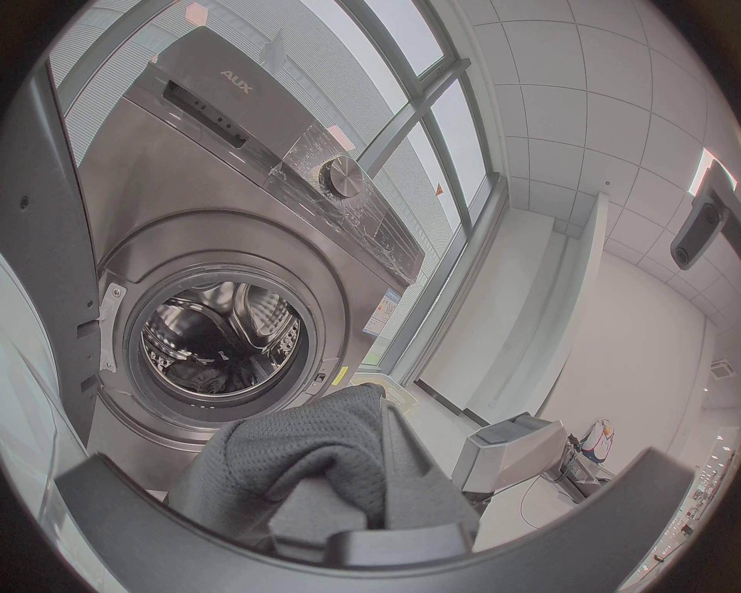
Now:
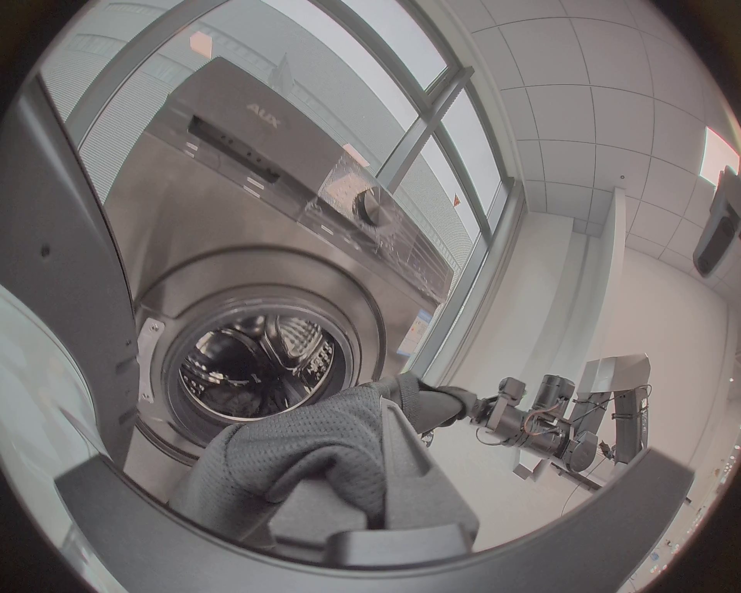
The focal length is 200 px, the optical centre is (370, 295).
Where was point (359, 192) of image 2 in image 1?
[326, 161]
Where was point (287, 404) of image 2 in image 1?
[254, 382]
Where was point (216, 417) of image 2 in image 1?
[179, 392]
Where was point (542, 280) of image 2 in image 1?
[518, 275]
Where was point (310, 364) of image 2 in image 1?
[279, 344]
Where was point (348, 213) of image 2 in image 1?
[314, 182]
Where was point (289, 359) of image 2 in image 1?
[258, 338]
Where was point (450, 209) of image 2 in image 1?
[432, 197]
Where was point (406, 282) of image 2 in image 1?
[374, 259]
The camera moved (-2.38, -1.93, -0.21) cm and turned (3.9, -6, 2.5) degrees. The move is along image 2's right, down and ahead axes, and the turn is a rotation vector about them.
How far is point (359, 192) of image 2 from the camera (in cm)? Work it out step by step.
Match in image 1: (326, 161)
Lens distortion: too large to triangulate
Depth by eye ≈ 25.3 cm
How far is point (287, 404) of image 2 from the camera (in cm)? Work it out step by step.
Match in image 1: (254, 382)
Lens distortion: too large to triangulate
Depth by eye ≈ 45.0 cm
